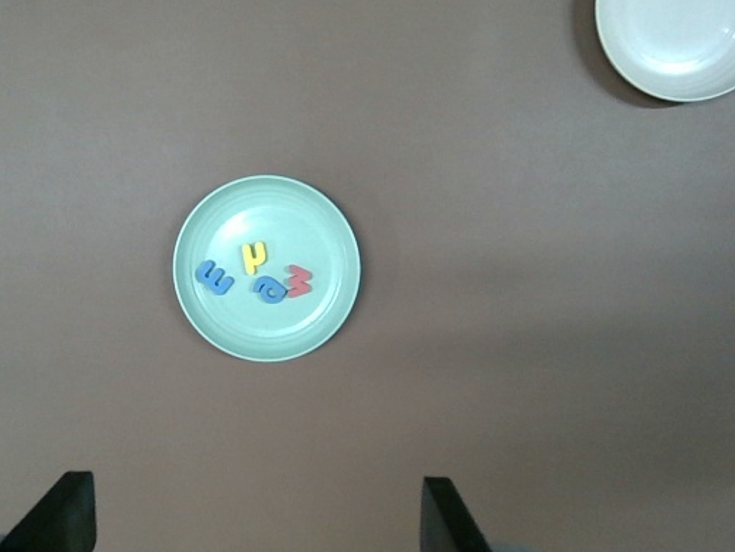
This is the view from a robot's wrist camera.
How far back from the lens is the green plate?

24in

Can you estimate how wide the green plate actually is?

8in

